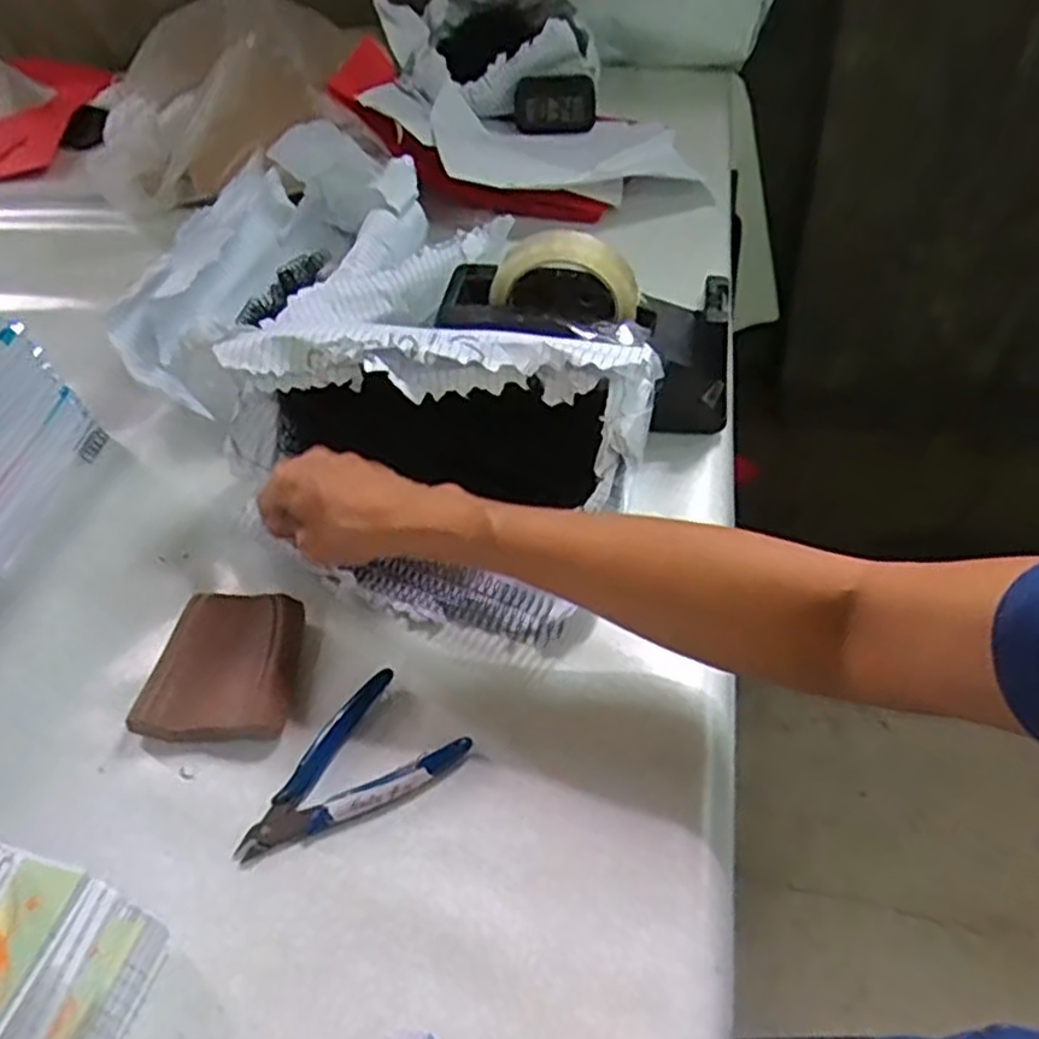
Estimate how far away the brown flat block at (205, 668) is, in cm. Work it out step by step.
Edges: (135, 699), (295, 699)
Actual size across the line of sight ≈ 9.3 cm
Size in pixels = 295 - 135 = 160 px
Focal length ≈ 820 px
Depth = focal length * actual size / size in pixels = 820 * 9.3 / 160 = 47.7 cm
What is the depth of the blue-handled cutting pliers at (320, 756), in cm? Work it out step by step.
Edges: (392, 676), (233, 859)
Actual size across the line of sight ≈ 12.8 cm
Size in pixels = sqrt((392 - 233)^2 + (859 - 676)^2) = 242 px
Depth = focal length * actual size / size in pixels = 820 * 12.8 / 242 = 43.4 cm
